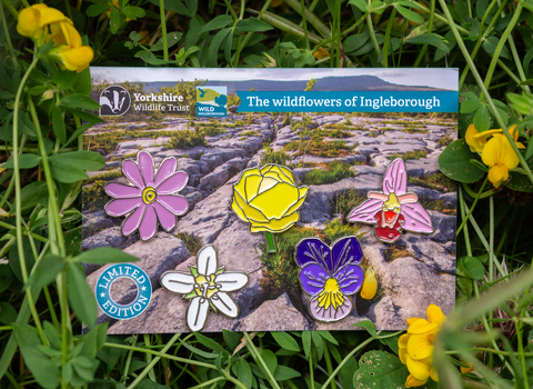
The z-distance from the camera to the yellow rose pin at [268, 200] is 207 millimeters.
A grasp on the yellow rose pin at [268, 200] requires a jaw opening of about 31 millimeters.
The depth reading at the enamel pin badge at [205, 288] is 206 millimeters.
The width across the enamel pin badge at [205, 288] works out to 33 millimeters.
